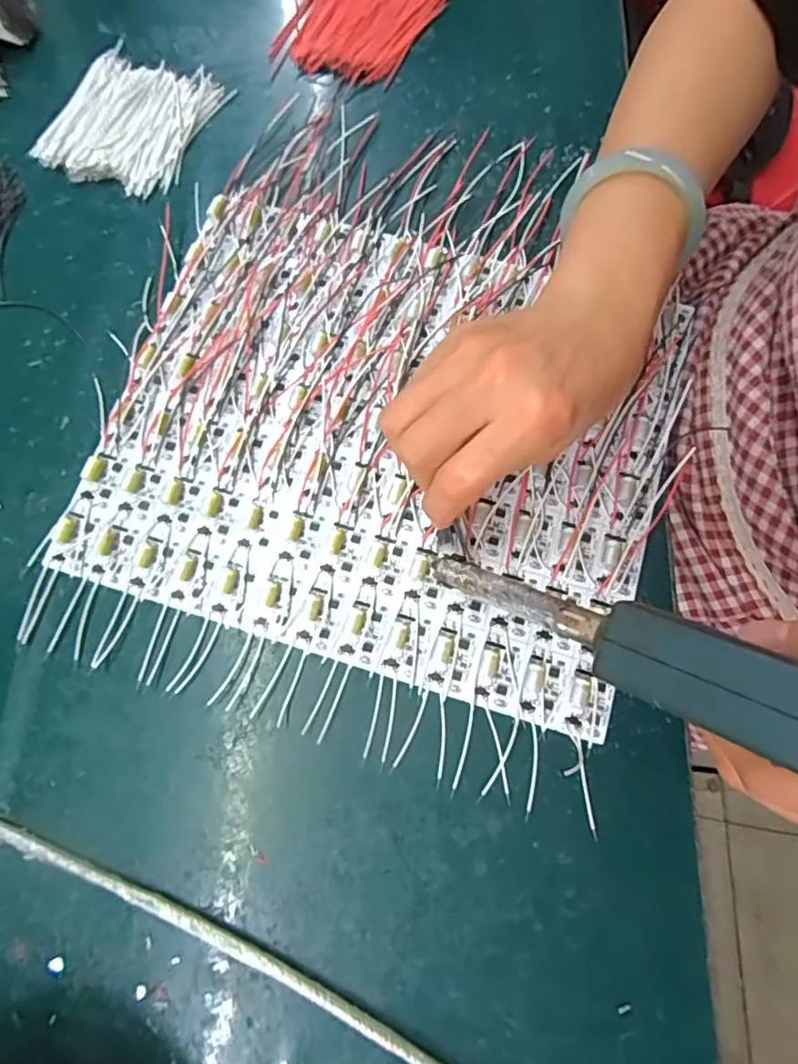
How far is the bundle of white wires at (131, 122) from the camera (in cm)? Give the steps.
Opposite edges: (29, 155), (234, 92)
Actual span ≈ 13.5 cm
Span in the image = √((234 − 29)² + (155 − 92)²) = 214 px
Focal length ≈ 580 px
Distance from the camera = focal length × actual span ÷ span in the image = 580 × 13.5 ÷ 214 = 36.6 cm
